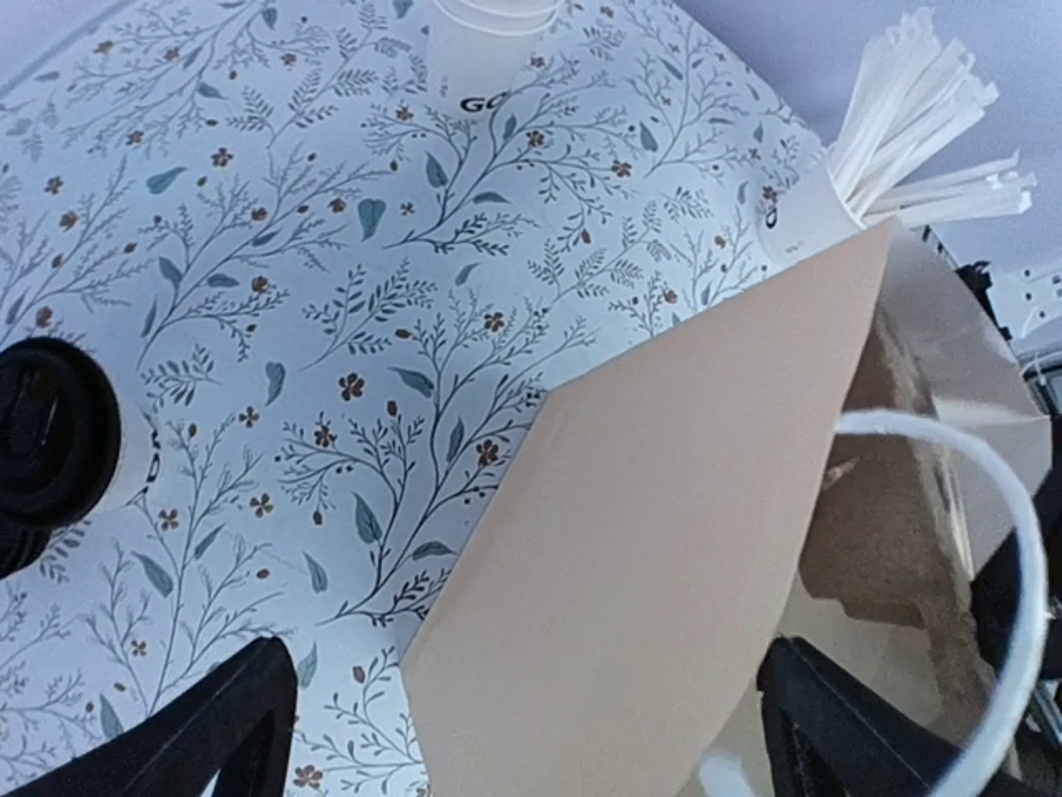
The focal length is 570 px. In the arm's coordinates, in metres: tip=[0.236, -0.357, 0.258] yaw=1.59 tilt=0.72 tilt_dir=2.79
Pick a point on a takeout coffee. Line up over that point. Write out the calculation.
Takeout coffee: at (50, 437)
Going straight down, the gripper lands at: (403, 562)
Error right in the image ≈ -0.171 m
Error up in the image ≈ 0.051 m
Image right, in the arm's axes = (cos(yaw), sin(yaw)) = (cos(1.59), sin(1.59)) = (-0.019, 1.000)
Image up, in the arm's axes = (-sin(yaw), cos(yaw)) = (-1.000, -0.019)
Move = error right · image right + error up · image up = -0.171 · (-0.019, 1.000) + 0.051 · (-1.000, -0.019) = (-0.048, -0.172) m
New position = tip + move = (0.236, -0.357) + (-0.048, -0.172) = (0.188, -0.529) m
Distance to move = √((-0.048)² + (-0.172)²) = 0.179 m
Lined up already (within 0.02 m)? 0.179 ≥ 0.02, so no
